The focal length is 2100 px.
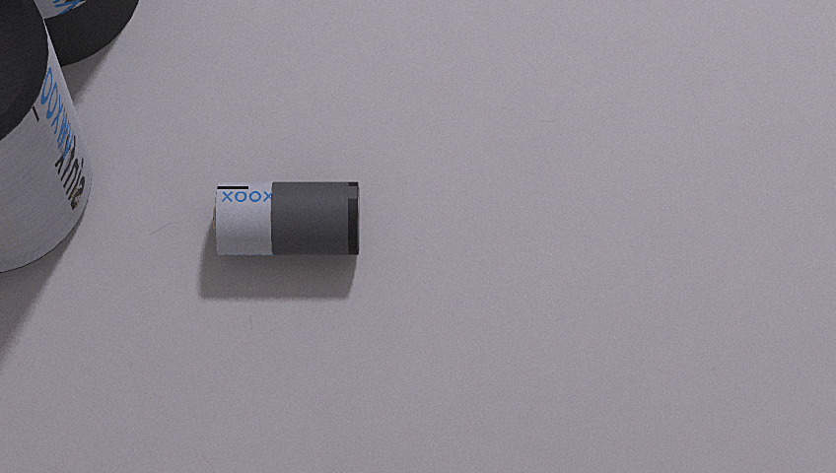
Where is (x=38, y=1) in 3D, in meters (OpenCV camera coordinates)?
(-0.132, -0.082, 0.727)

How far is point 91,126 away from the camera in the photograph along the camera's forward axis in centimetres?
76.9

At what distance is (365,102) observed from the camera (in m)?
0.773

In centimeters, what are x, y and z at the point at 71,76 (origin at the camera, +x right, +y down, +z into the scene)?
(-12.8, -5.9, 77.6)

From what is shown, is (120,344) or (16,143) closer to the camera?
(16,143)

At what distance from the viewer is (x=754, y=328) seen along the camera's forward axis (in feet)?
2.441

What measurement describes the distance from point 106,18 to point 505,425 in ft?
0.680

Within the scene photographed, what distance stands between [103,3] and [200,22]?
44 millimetres

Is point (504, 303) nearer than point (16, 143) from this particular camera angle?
No

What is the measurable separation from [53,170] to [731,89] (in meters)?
0.252

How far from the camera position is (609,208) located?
0.759 metres

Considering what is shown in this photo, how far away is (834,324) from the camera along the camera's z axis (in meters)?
0.745

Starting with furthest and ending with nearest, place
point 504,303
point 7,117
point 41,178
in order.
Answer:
point 504,303, point 41,178, point 7,117

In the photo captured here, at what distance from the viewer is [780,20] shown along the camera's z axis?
0.787m

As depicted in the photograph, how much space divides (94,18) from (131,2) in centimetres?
2.5

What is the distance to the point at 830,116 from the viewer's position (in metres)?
0.773

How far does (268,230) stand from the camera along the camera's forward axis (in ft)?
2.396

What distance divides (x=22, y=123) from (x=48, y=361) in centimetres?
11.3

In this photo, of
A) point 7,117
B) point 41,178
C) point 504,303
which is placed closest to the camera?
point 7,117

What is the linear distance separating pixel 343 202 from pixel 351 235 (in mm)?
12

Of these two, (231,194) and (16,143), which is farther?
(231,194)

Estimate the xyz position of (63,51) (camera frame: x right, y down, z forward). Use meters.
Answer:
(-0.130, -0.068, 0.767)

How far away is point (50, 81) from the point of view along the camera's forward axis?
66.8 cm
